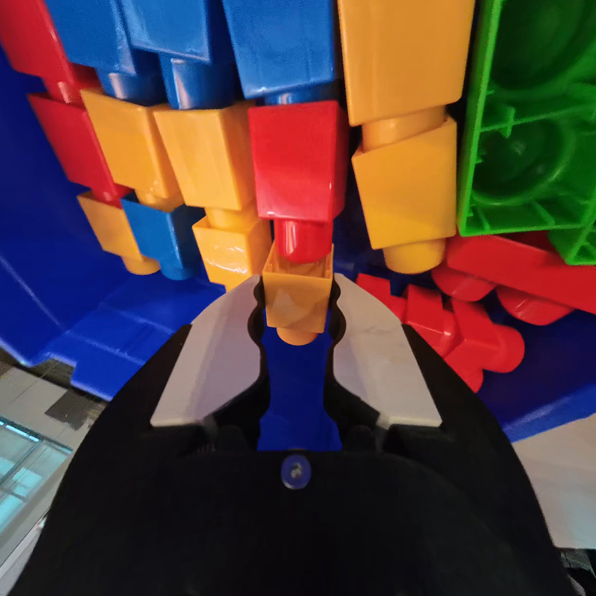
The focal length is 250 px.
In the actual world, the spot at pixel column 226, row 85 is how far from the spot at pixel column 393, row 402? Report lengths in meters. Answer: About 0.126 m.
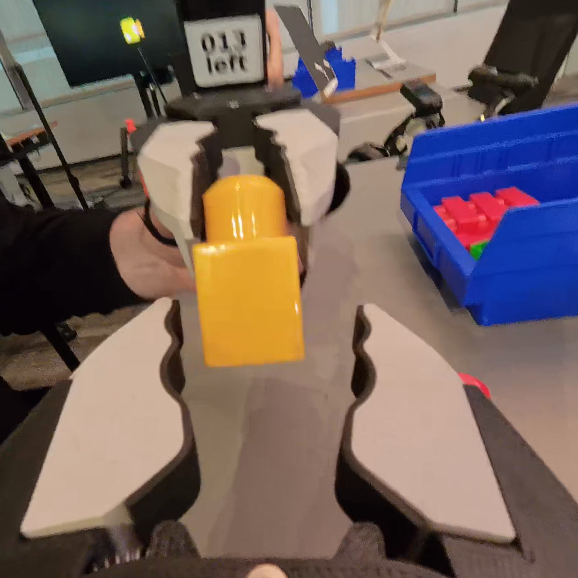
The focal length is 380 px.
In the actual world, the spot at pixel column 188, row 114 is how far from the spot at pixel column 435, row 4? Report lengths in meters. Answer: About 5.434 m.
